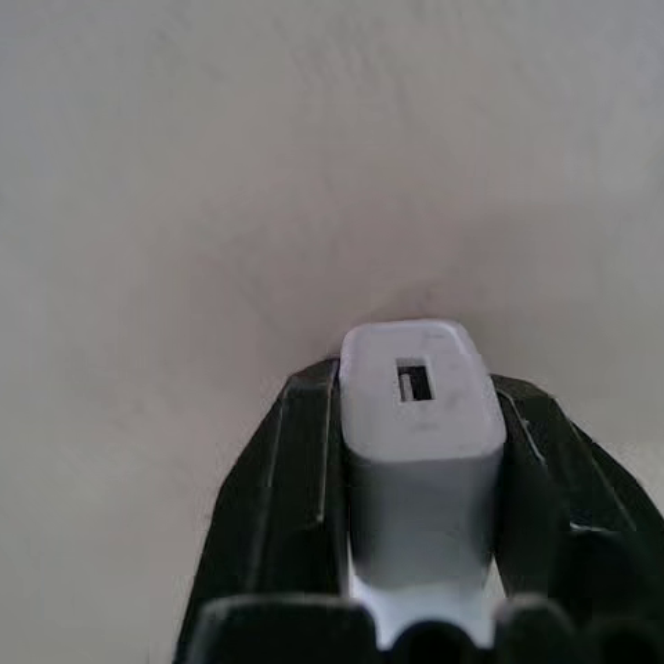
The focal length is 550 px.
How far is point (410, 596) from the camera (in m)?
0.085
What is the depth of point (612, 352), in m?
0.111
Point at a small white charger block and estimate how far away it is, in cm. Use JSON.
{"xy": [423, 429], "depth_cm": 7.3}
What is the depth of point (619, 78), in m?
0.086
